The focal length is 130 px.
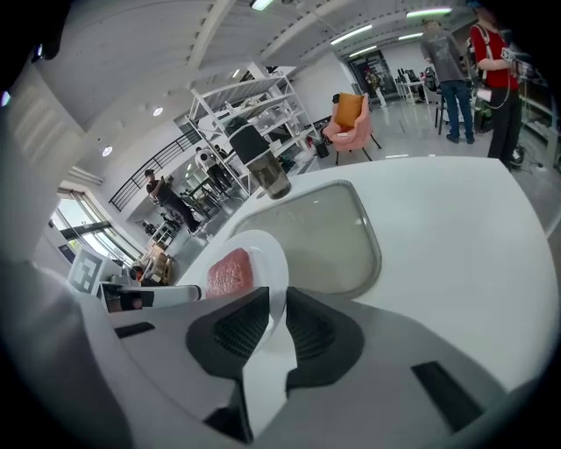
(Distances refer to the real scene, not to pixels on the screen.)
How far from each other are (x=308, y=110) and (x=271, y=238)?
678.9cm

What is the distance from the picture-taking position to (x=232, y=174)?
81.91 inches

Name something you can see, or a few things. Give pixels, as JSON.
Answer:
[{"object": "meat", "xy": [230, 273]}]

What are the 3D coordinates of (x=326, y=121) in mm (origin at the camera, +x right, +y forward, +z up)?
(1843, 4262, 3928)

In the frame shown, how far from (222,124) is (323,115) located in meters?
5.36

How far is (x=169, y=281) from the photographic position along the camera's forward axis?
73.17 inches

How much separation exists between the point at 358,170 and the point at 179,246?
13.531 ft

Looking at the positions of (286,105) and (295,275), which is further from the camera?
(286,105)

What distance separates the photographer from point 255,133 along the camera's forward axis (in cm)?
30.8

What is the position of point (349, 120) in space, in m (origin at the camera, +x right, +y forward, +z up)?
(1.029, 1.525, 1.494)

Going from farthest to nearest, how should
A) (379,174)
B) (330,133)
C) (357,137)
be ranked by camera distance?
(330,133)
(357,137)
(379,174)

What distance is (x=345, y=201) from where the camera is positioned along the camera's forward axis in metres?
0.24

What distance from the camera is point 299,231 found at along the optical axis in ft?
0.83

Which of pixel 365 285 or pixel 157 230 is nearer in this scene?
pixel 365 285

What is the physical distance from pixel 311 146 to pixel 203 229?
3.17 meters

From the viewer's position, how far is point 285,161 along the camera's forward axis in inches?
88.29

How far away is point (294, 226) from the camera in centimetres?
27.1

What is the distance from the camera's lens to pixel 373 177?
24.3 centimetres
